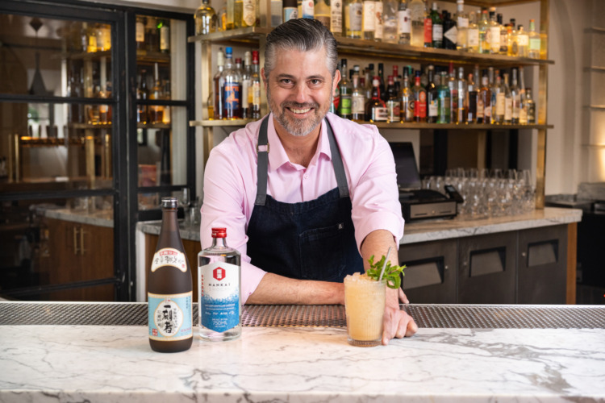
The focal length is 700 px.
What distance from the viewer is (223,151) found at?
219cm

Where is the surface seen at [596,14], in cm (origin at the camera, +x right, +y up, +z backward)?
(237, 151, -567)

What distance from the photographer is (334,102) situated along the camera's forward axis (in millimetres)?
3635

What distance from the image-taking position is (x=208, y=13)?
3562mm

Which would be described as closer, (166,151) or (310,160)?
(310,160)

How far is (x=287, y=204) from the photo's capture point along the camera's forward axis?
2.28 meters

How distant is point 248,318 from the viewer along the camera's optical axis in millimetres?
1629

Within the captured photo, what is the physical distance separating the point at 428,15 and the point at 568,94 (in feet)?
7.00

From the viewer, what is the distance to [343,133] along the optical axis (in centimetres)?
230

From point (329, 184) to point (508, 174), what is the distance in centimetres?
246

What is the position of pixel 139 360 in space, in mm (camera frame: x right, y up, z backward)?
(-304, -297, -1310)

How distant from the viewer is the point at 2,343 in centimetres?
143

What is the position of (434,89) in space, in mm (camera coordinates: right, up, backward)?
(765, 648, -4082)

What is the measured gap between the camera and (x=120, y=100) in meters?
3.63

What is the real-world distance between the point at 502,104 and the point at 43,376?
3.76 metres

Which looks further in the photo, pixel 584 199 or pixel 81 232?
pixel 584 199

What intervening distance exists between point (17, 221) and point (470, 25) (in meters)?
2.80

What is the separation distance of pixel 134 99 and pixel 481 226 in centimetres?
195

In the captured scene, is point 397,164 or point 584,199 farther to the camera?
point 584,199

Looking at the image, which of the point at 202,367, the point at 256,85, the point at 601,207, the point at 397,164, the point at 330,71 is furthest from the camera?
the point at 601,207

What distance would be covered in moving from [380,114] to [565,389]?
8.85ft

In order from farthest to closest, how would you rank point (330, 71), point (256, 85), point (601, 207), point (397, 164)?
point (601, 207) > point (397, 164) > point (256, 85) > point (330, 71)

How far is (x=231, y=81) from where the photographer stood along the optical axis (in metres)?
3.50
